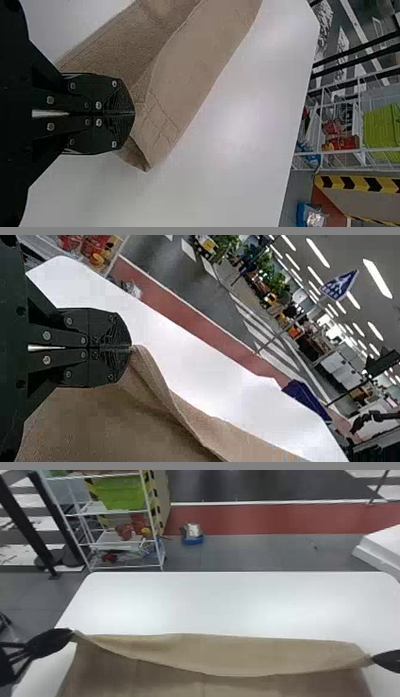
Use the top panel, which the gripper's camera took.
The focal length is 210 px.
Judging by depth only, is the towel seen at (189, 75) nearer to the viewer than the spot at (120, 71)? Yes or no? no
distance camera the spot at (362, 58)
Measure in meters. Estimated at 2.104m.
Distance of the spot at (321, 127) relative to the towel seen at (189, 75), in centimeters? I'd say 164.5cm.
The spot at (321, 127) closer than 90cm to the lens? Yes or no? no
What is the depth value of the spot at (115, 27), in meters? About 0.305m.
